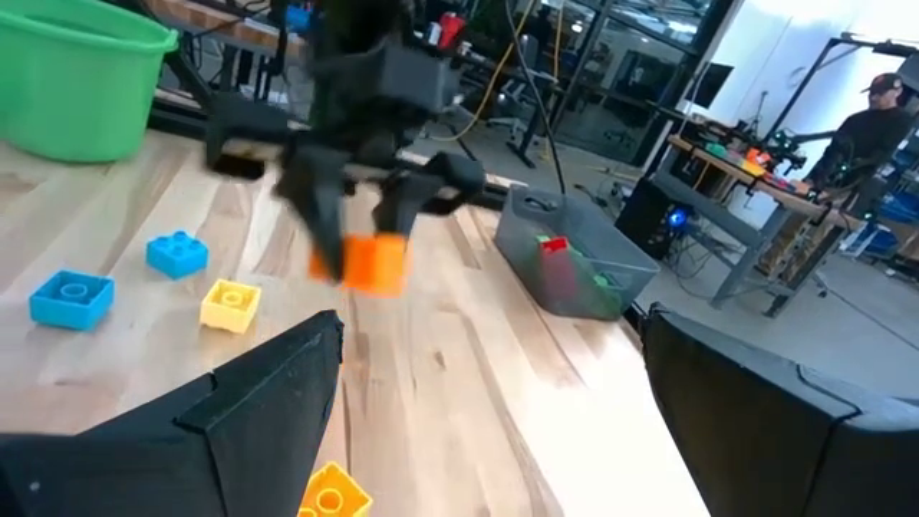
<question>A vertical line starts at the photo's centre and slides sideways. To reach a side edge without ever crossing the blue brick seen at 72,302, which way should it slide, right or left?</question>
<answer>right</answer>
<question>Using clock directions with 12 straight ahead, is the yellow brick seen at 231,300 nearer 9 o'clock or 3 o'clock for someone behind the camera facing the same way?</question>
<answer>9 o'clock</answer>
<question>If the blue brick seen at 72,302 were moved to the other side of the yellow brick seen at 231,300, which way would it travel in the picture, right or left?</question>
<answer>right</answer>
